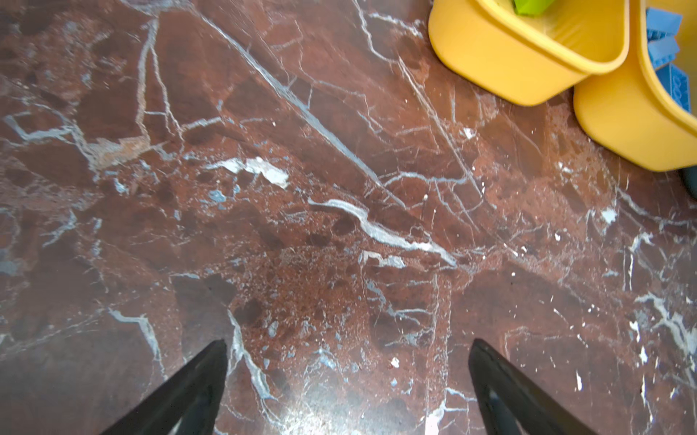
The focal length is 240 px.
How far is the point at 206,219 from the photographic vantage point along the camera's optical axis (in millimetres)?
162

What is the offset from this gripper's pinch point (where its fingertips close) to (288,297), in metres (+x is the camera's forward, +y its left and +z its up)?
(0.070, 0.039, 0.000)

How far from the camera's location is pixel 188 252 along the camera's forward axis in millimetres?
155

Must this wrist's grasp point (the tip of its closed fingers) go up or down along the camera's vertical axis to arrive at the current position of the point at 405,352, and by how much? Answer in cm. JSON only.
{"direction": "down", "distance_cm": 4.0}

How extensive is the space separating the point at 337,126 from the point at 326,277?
0.111 m

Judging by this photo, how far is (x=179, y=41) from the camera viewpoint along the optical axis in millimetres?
182

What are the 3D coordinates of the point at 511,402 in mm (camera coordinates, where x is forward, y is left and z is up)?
(70, -47, -50)

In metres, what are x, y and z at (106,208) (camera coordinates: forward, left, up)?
(0.150, 0.148, 0.005)

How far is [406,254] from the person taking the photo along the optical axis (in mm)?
190

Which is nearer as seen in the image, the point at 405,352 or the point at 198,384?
the point at 198,384

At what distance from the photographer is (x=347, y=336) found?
0.168m

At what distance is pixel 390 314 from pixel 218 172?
0.505ft

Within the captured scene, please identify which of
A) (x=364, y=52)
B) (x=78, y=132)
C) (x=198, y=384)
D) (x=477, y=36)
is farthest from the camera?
(x=364, y=52)

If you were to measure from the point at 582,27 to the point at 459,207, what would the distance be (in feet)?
0.724

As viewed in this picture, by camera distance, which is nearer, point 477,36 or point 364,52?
point 477,36

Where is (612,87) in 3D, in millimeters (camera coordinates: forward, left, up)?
(228, -247, 113)

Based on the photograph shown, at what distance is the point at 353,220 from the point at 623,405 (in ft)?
0.907

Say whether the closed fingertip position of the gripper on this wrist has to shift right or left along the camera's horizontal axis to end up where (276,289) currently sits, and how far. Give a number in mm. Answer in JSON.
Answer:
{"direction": "left", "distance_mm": 47}

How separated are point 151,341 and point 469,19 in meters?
0.299

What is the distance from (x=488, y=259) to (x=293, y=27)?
0.247 metres

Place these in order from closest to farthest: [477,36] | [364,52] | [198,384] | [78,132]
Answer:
[198,384], [78,132], [477,36], [364,52]

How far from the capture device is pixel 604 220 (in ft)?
0.815

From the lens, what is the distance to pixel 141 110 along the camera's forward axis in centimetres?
16.6

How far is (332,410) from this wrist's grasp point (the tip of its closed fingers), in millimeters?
91

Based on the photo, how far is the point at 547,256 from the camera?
0.222 metres

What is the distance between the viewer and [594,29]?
230mm

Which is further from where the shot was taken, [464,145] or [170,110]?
[464,145]
